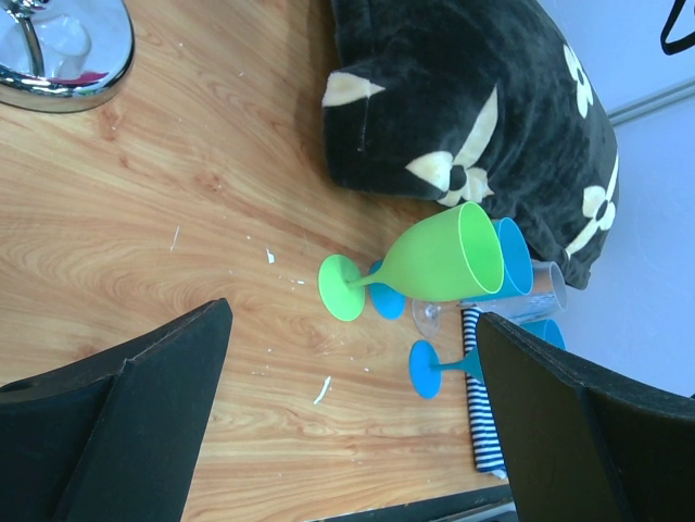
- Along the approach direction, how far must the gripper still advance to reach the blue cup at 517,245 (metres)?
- 0.23 m.
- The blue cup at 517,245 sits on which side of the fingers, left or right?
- Right.
